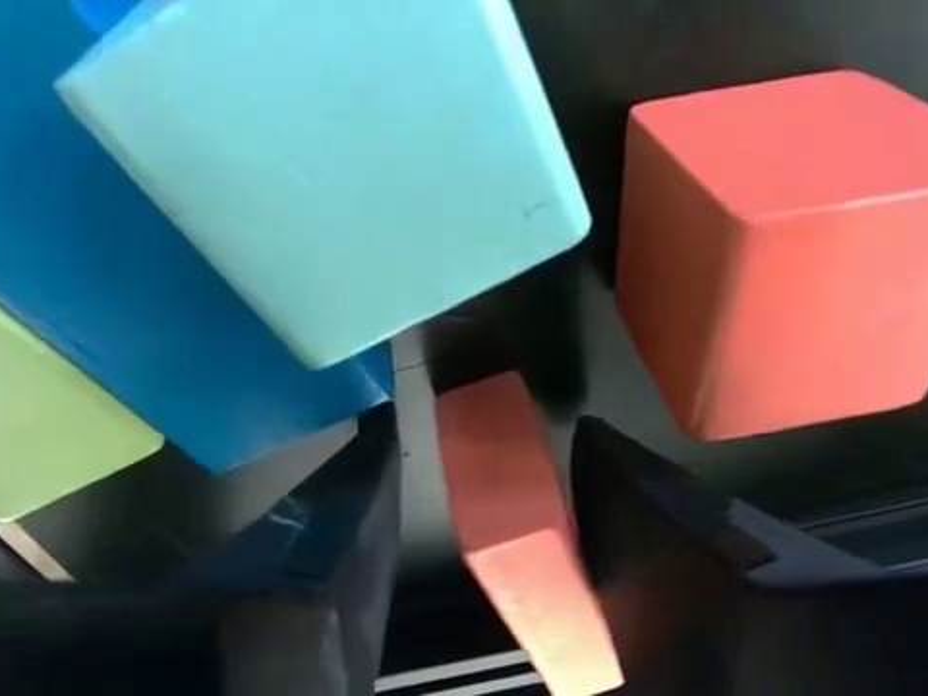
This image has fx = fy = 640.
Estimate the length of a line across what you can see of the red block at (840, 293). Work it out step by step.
Real size ≈ 4.3 cm
Opposite edges: (806, 76), (859, 412)
Apparent size = √((859 - 806)² + (412 - 76)²) = 340 px
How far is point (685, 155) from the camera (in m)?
0.069
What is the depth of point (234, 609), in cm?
3.6
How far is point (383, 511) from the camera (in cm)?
8.1
